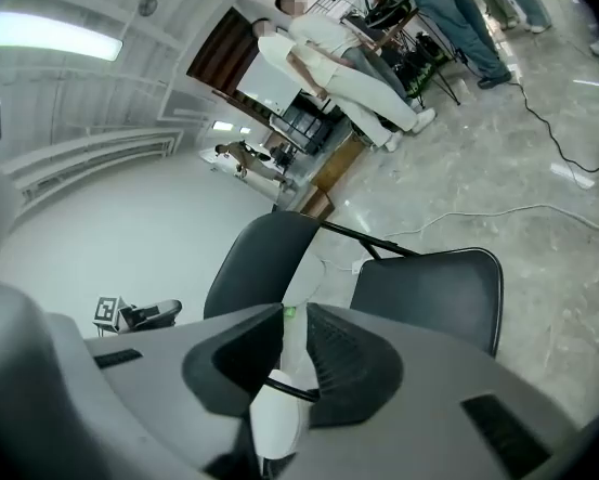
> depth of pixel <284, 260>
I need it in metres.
around 0.430 metres
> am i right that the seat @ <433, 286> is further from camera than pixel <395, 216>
no
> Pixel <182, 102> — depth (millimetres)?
around 1780 millimetres
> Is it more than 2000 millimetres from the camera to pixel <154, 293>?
no
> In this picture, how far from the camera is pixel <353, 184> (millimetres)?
around 1702 millimetres
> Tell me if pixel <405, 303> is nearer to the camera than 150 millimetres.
no
